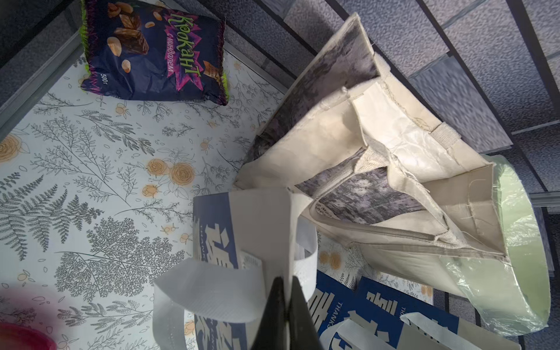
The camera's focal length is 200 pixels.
Input: Depth check: which is nearer the camera, the surface at (400, 36) or the surface at (148, 272)?
Output: surface at (148, 272)
Input: what is distance of the surface at (343, 39) to the camera
Report lengths in m.
Output: 0.241
Input: Of the two, the surface at (379, 133) and the surface at (232, 29), which is closest to the camera?
Output: surface at (379, 133)
Input: What's the 3D distance the surface at (512, 277) to the surface at (232, 29)? Report lengths in m.
Output: 0.670
